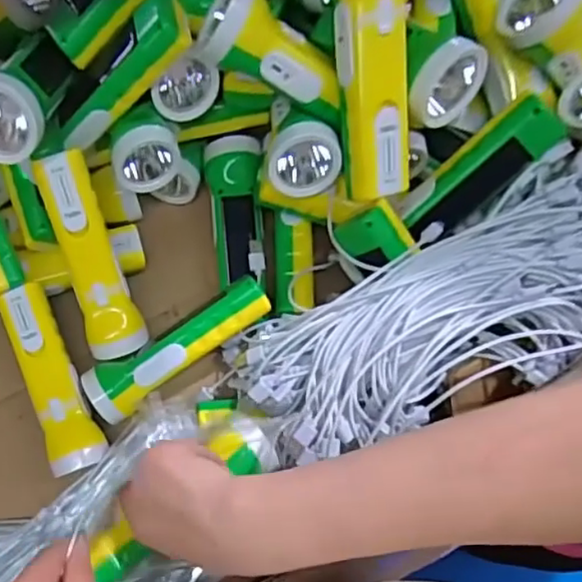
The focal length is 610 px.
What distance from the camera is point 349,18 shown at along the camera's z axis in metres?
0.46

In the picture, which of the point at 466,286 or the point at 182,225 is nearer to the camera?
the point at 466,286

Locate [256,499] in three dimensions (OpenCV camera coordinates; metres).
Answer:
(-0.018, 0.107, 0.301)

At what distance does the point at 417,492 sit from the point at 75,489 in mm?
302

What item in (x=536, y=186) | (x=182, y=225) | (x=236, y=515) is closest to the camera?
(x=236, y=515)

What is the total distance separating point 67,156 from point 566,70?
376 millimetres

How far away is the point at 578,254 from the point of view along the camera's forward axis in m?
0.47

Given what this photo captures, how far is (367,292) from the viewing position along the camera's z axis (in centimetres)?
47.5

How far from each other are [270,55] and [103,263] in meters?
0.19

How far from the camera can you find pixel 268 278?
56.2 centimetres

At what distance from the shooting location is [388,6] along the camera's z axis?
0.46 meters

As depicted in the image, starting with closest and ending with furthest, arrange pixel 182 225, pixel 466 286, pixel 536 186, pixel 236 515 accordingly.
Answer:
pixel 236 515 < pixel 466 286 < pixel 536 186 < pixel 182 225

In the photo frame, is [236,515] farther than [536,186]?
No

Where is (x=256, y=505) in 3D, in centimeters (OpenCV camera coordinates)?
(-1.8, 11.0, 30.0)

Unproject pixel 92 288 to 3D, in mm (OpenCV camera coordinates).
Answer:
(-165, -2, 489)

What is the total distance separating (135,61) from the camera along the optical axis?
1.481 ft

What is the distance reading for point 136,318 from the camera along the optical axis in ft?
1.71

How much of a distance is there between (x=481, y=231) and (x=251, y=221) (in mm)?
181

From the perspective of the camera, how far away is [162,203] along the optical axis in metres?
0.59

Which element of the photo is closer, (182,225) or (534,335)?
(534,335)

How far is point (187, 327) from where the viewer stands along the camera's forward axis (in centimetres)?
49.5

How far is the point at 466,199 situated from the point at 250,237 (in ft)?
0.55

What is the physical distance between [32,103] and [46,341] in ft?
0.60
